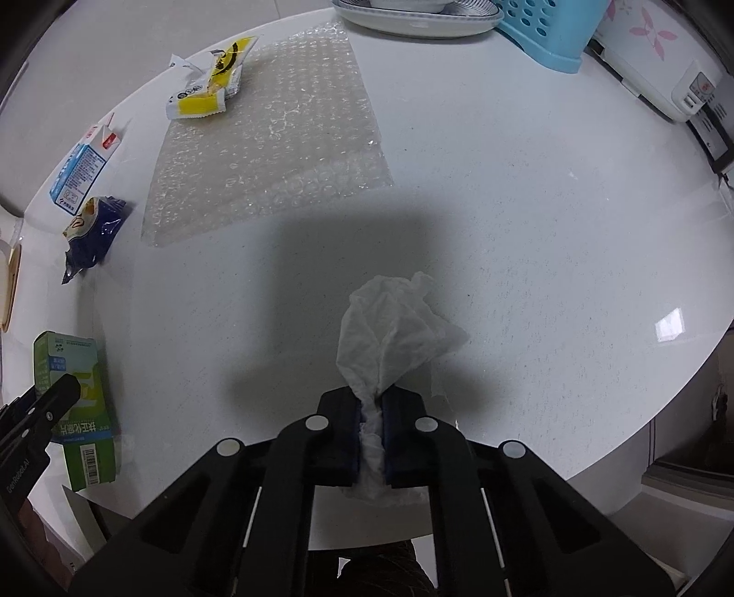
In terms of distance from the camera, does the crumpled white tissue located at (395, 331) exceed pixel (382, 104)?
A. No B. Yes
A.

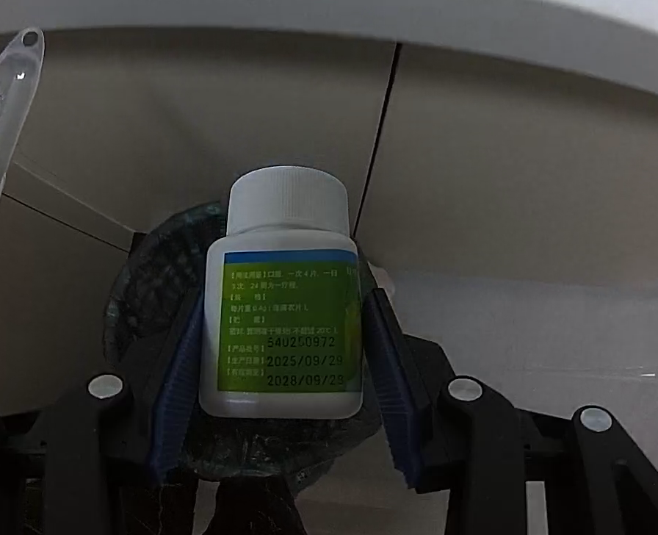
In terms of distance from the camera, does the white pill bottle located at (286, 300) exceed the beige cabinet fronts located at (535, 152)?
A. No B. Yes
A.

